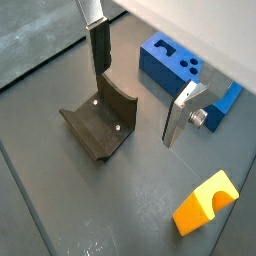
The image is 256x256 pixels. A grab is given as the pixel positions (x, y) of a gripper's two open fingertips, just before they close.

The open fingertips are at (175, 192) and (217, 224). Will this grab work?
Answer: Yes

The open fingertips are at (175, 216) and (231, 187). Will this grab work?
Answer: Yes

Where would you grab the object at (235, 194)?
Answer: [[184, 179], [230, 229]]

